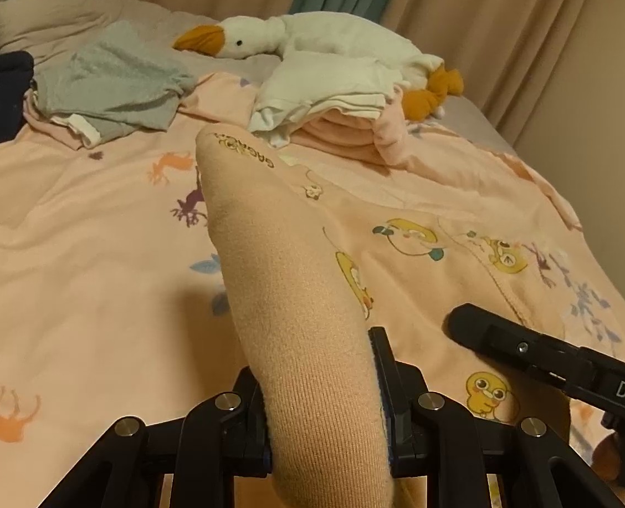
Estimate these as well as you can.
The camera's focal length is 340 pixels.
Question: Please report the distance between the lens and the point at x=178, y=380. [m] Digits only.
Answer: 0.224

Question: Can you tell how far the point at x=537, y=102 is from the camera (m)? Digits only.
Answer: 1.407

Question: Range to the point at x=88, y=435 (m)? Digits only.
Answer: 0.167

